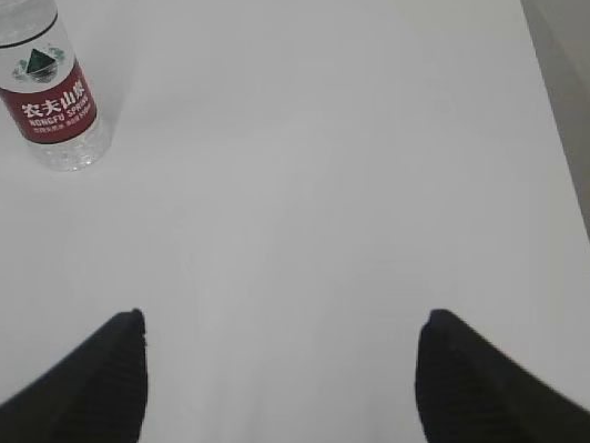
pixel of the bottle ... <36, 74>
